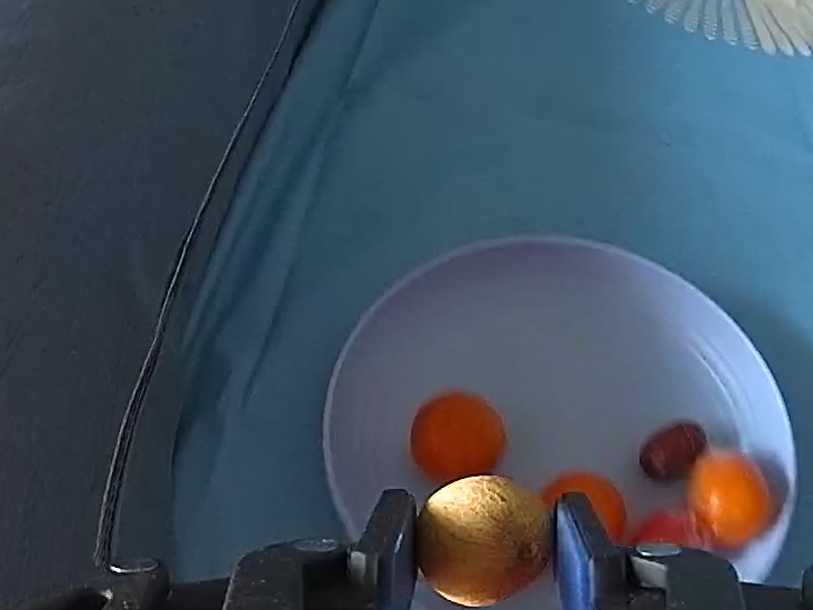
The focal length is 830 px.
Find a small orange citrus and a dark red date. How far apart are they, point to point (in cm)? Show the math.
Small orange citrus: at (459, 433), depth: about 32.1 cm
Dark red date: at (672, 450), depth: about 33.6 cm
Offset in the image plane: about 8.9 cm
Depth offset = 33.6 - 32.1 = 1.5 cm
Straight-line distance = sqrt(offset in the image plane^2 + depth offset^2) = sqrt(8.9^2 + 1.5^2) = 9.0 cm
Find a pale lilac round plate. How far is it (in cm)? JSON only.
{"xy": [570, 292], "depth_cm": 38.4}
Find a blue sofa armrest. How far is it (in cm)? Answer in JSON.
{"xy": [70, 37], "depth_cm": 27.3}
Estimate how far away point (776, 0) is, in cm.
57.5
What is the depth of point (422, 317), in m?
0.362
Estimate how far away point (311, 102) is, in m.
0.460
